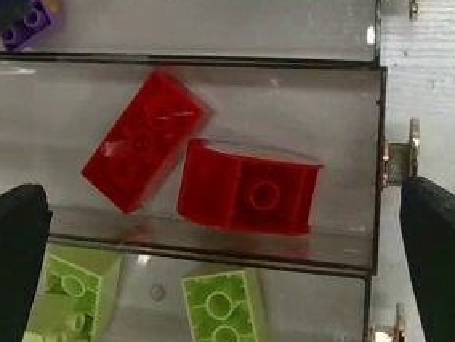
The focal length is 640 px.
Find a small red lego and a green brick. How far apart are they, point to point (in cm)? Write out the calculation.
Small red lego: at (236, 187), depth ≈ 26.3 cm
Green brick: at (221, 296), depth ≈ 29.8 cm
Difference across the image ≈ 5.6 cm
Depth difference = 29.8 - 26.3 = 3.5 cm
Straight-line distance = √(difference across the image² + depth difference²) = √(5.6² + 3.5²) = 6.6 cm
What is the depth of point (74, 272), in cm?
31.0
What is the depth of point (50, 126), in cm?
34.2
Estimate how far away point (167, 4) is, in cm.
32.5
